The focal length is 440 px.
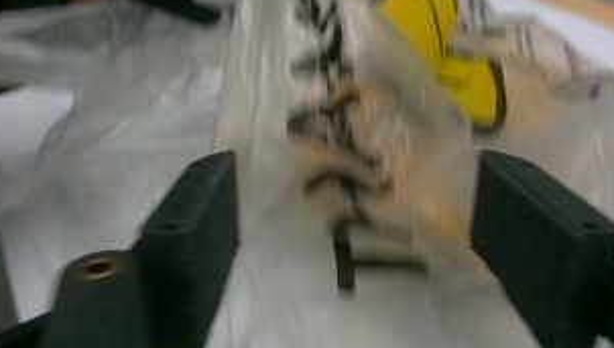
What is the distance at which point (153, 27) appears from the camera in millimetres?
192

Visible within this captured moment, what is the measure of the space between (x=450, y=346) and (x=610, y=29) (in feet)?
1.191

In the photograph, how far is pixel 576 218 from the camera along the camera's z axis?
7.0 cm

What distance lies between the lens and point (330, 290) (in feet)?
0.699

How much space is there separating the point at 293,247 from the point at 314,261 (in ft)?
0.041

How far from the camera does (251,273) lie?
0.217 meters

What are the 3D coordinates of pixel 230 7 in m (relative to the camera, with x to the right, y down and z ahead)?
(-0.034, -0.074, 0.194)

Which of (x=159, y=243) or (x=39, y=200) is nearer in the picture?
(x=159, y=243)

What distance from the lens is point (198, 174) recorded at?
0.302 ft

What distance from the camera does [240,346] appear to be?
19.8cm

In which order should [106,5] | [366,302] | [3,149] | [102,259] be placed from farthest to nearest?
[3,149], [366,302], [106,5], [102,259]

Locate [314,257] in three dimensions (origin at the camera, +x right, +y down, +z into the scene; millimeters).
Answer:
(4, 41, 223)

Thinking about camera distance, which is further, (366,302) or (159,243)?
(366,302)

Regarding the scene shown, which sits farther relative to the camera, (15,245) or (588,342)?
(15,245)

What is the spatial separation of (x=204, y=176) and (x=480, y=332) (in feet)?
0.531

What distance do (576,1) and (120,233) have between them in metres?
0.494

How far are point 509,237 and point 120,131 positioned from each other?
0.922ft

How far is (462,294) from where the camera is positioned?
211mm

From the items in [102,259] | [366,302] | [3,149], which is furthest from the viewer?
[3,149]

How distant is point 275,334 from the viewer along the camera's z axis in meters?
0.200

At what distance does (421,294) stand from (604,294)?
0.149m

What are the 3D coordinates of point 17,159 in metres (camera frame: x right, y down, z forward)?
(-0.192, -0.010, 0.295)

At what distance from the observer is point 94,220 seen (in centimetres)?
25.8
